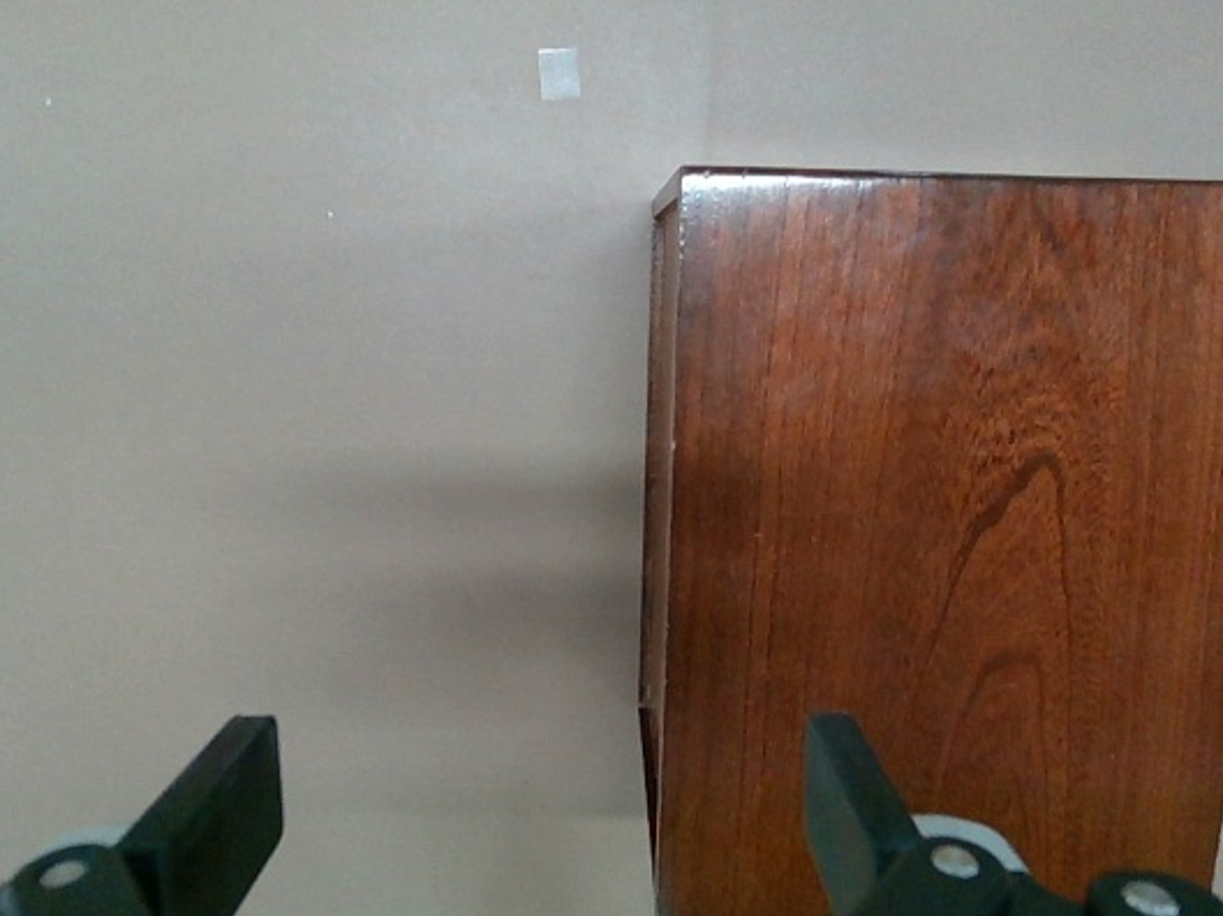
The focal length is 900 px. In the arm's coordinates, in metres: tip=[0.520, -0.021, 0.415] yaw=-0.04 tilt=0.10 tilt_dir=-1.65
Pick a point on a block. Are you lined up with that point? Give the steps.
Block: at (965, 410)
Spot straight below the gripper: (586, 386)
Error right in the picture ≈ 0.162 m
Error up in the picture ≈ 0.021 m (measured in the arm's xy plane; from this camera angle, the point appears below the landing spot)
Picture right, in the arm's axes = (cos(yaw), sin(yaw)) = (cos(-0.04), sin(-0.04)) = (0.999, -0.040)
Picture up, in the arm's axes = (-sin(yaw), cos(yaw)) = (0.040, 0.999)
Move = error right × picture right + error up × picture up = 0.162 × (0.999, -0.040) + 0.021 × (0.040, 0.999) = (0.163, 0.014) m
Goal = tip + move = (0.520, -0.021) + (0.163, 0.014) = (0.683, -0.007) m
Length of the move = √(0.163² + 0.014²) = 0.164 m
Lined up (within 0.02 m)? 0.164 ≥ 0.02, so no
